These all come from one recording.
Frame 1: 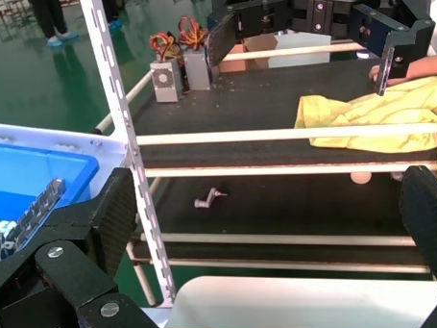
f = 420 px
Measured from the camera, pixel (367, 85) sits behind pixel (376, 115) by 31.9 cm.
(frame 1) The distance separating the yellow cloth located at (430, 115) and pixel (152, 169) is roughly 78.1 cm.
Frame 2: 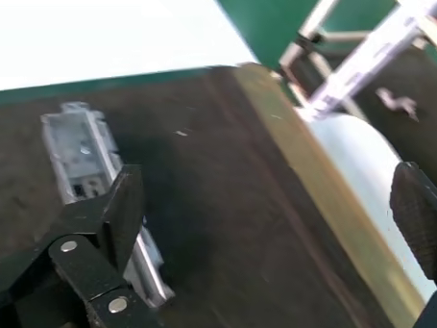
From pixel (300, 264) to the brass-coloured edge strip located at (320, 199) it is 6.2 cm.
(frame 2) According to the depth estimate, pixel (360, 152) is 45.4 cm from the camera.
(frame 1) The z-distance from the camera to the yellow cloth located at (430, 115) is 108.7 cm.
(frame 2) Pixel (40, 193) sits 25.9 cm from the camera.
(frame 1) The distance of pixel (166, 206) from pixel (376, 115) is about 85.7 cm.
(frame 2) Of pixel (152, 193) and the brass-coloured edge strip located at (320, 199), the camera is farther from the brass-coloured edge strip located at (320, 199).
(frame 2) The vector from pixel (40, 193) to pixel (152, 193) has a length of 7.0 cm.
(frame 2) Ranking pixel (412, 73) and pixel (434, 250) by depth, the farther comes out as pixel (412, 73).
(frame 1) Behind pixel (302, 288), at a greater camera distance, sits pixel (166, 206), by 82.5 cm.
